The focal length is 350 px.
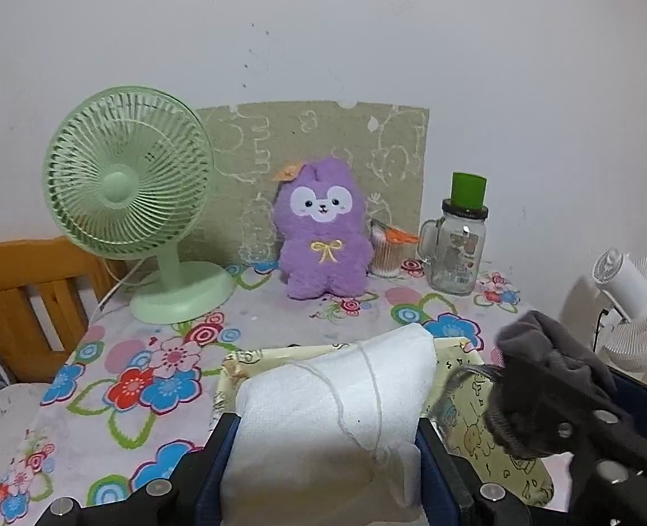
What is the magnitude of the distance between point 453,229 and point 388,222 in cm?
15.2

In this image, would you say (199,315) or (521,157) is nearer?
(199,315)

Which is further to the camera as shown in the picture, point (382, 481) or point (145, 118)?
point (145, 118)

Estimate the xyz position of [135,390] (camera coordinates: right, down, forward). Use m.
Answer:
(-0.214, 0.135, 0.331)

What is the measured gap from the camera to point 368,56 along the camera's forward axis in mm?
497

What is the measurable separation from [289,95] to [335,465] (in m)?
0.548

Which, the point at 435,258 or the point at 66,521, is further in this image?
the point at 435,258

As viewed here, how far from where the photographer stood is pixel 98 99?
0.290 metres

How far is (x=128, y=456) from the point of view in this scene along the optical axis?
25.1 centimetres

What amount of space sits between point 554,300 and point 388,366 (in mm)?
823

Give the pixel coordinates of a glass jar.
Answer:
(457, 254)

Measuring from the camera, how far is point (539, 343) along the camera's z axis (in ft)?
0.356

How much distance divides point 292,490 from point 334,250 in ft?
1.374

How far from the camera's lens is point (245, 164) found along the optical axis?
0.559 metres

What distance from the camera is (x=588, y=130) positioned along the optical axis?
0.549 m

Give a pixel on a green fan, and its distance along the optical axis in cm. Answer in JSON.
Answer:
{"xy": [133, 203], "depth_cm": 34.0}

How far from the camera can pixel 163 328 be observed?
17.39 inches

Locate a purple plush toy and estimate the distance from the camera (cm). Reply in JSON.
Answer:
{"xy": [322, 237], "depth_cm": 49.1}

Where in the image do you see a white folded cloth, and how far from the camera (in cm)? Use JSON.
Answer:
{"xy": [330, 417], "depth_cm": 9.1}

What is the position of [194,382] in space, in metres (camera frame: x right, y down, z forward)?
(-0.143, 0.127, 0.346)

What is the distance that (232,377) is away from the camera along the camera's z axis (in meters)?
0.230

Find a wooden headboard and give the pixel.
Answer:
(3, 299)
